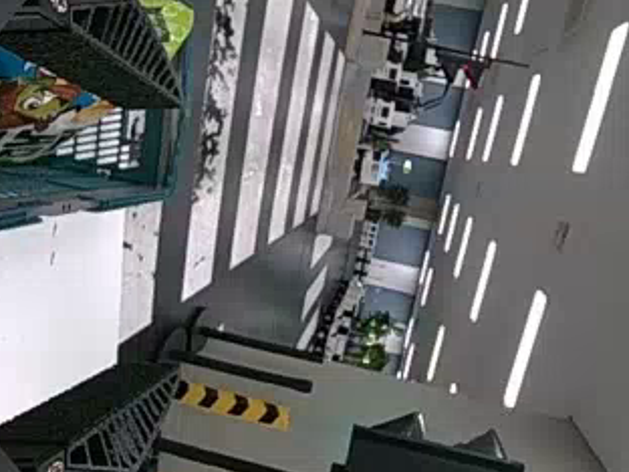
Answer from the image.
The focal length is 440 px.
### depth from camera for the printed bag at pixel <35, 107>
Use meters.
0.36

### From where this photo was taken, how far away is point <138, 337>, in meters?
2.32

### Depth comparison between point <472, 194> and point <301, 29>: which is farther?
point <472, 194>

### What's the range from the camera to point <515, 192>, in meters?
5.74

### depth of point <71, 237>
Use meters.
0.59

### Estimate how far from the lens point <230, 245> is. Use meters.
3.32

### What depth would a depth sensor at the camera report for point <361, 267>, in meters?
13.79

